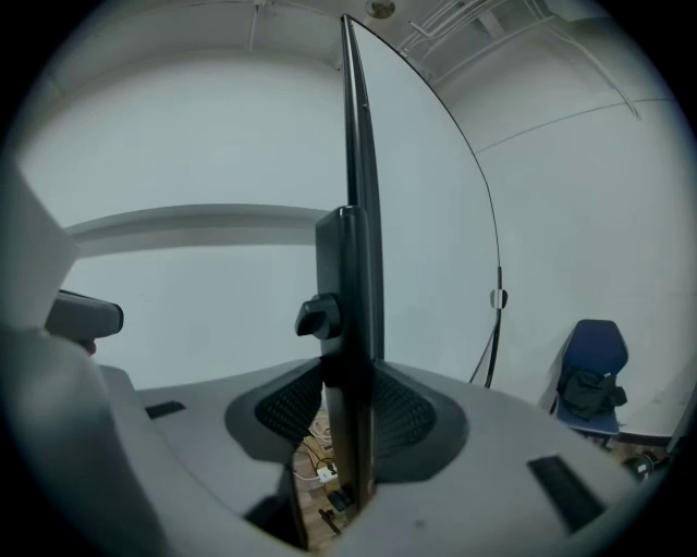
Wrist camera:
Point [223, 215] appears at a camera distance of 70 centimetres.
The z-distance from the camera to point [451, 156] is 116 centimetres.
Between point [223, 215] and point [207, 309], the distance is 48 centimetres.
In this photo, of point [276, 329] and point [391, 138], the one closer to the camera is point [276, 329].
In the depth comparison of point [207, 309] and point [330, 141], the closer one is point [207, 309].
